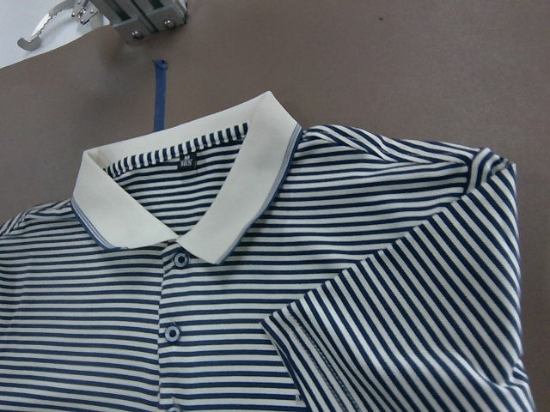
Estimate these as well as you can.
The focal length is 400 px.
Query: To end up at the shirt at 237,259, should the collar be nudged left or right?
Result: right
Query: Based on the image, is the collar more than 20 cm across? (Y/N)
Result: N
